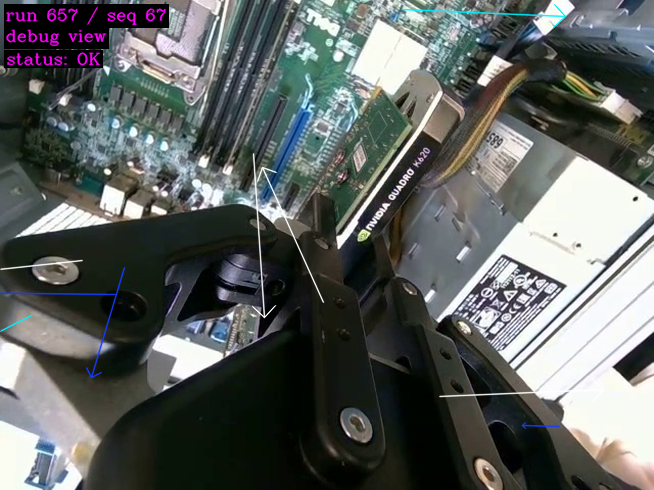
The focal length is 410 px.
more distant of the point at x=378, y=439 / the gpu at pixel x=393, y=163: gpu at pixel x=393, y=163
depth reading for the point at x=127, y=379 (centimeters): 6.5
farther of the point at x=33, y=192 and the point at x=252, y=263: point at x=33, y=192
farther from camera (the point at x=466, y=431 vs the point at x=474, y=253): point at x=474, y=253
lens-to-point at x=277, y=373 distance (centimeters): 7.4
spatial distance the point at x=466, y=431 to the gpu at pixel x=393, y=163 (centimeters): 7.8
